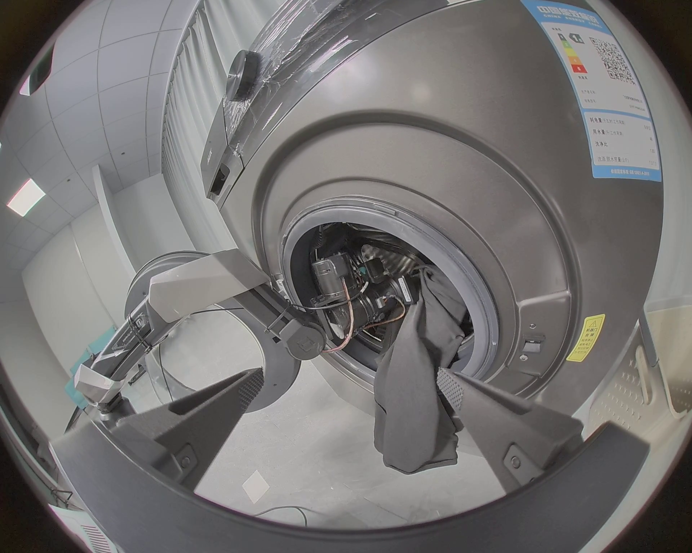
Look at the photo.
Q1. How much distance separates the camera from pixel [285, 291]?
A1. About 36.5 cm.

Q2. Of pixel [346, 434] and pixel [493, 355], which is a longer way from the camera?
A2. Pixel [346, 434].

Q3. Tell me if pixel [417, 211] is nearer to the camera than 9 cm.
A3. No.

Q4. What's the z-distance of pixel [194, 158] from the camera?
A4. About 135.3 cm.

